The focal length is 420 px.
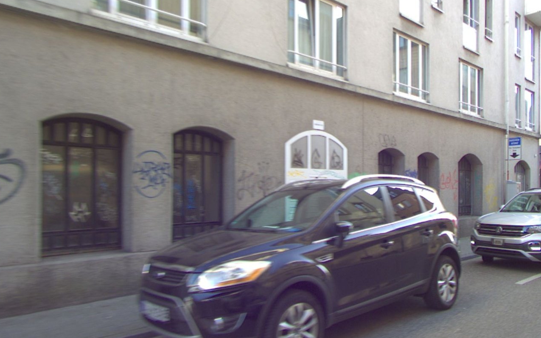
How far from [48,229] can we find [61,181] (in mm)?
624

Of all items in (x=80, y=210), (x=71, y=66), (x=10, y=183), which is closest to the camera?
(x=10, y=183)

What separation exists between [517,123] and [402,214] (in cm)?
1279

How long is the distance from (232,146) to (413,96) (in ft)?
18.1

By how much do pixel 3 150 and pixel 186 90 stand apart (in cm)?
249

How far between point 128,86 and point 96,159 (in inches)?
42.0

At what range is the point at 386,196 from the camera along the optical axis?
4711 millimetres

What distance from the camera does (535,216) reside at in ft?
24.9

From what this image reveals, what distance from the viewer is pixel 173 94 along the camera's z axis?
6.43 meters

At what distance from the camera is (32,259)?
17.1ft

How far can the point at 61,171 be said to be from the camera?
5798 millimetres

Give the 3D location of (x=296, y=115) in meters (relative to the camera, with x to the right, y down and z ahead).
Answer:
(0.50, -0.97, 7.98)

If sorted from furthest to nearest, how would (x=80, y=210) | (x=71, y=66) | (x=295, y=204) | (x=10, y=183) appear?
(x=80, y=210), (x=71, y=66), (x=10, y=183), (x=295, y=204)

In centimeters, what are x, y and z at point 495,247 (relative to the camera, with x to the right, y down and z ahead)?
(450, 150, 808)

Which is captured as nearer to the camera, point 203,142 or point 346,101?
point 203,142

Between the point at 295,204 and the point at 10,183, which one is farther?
the point at 10,183

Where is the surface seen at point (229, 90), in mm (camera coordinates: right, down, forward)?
(-665, -1244, 7049)

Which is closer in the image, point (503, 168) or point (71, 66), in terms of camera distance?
point (71, 66)

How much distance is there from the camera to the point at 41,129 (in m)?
5.66

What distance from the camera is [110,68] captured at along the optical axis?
5873mm

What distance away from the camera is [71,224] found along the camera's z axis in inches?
230

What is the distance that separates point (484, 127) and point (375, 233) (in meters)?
10.8

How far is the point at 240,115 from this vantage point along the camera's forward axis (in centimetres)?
716
